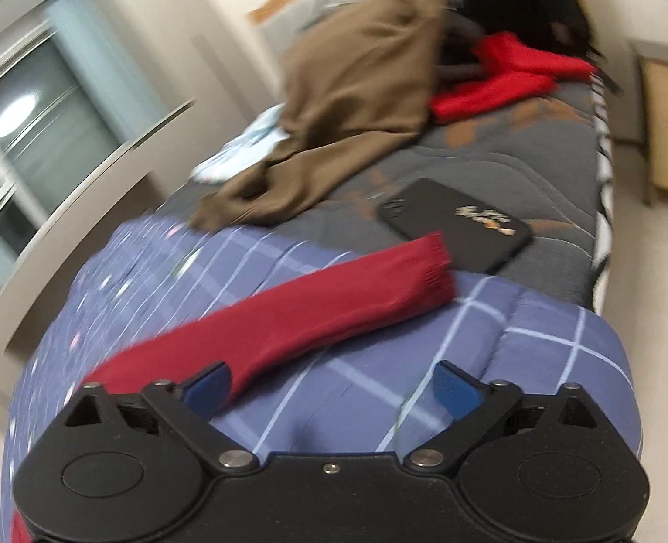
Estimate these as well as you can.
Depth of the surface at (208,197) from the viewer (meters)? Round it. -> 0.45
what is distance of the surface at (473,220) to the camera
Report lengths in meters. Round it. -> 0.24
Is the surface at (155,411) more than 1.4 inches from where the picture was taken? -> Yes.
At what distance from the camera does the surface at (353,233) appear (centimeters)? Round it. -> 33
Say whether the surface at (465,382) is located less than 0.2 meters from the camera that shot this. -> Yes.
